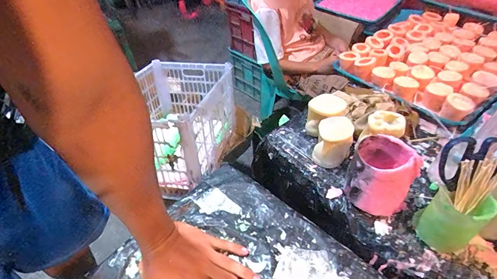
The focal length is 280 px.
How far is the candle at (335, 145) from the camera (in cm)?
53.4
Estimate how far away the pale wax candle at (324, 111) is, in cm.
59.6
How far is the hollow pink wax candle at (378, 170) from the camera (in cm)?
46.8
